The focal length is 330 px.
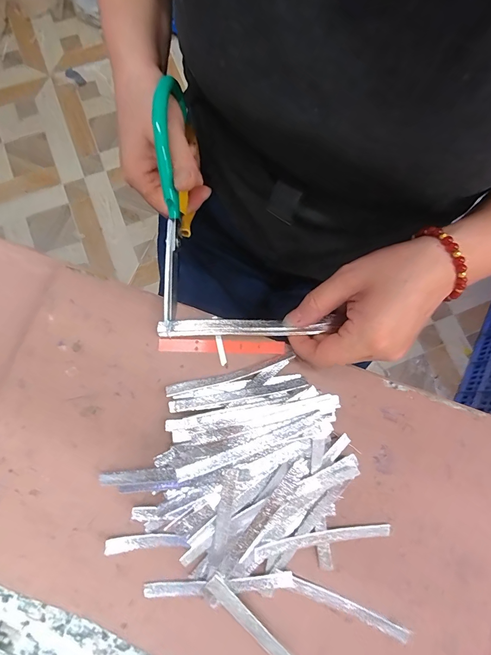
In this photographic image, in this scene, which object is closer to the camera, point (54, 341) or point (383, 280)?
point (383, 280)

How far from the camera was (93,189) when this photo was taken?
108.9 centimetres

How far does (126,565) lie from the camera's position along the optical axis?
236 millimetres

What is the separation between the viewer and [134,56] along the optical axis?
252 millimetres

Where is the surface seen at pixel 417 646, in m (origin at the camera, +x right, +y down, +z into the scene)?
(0.118, 0.219, 0.230)

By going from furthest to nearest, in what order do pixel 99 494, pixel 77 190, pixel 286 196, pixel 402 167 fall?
pixel 77 190 > pixel 286 196 > pixel 99 494 > pixel 402 167

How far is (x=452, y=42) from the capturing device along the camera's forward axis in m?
0.170

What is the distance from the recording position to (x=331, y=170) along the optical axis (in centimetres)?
25.6

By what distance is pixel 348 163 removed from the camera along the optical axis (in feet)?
0.791

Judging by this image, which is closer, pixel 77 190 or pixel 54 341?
pixel 54 341

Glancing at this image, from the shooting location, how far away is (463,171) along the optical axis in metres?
0.212

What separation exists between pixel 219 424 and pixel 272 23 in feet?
0.813

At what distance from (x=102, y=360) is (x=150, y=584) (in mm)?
162

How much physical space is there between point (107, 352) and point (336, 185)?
226 mm

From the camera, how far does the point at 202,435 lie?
234mm

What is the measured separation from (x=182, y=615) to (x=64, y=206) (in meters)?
1.166

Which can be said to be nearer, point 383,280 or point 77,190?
point 383,280

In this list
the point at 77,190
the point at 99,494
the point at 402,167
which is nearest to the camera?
the point at 402,167

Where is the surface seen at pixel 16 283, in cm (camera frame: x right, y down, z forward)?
(-20.7, -3.9, 30.2)

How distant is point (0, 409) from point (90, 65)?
4.611ft

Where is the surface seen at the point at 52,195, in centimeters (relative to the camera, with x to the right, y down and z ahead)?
(-62.3, -42.6, 108.4)

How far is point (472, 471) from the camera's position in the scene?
0.261 m

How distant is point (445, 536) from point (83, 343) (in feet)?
1.024
